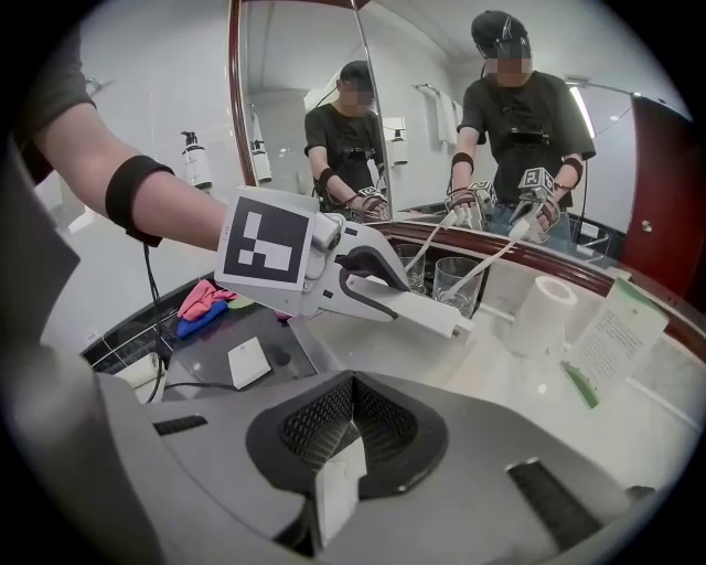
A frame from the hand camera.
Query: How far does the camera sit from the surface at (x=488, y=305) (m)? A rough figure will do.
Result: Its depth is about 0.26 m.
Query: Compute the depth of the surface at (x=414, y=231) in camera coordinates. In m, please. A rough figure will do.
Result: About 0.33 m from the camera.
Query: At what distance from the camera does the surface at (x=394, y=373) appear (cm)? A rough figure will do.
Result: Somewhere near 17 cm.
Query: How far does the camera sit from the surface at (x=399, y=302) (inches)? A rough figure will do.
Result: 8 in, roughly.
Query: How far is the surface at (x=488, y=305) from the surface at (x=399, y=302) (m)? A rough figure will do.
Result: It comes to 0.21 m.
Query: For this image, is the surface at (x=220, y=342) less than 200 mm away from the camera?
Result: No
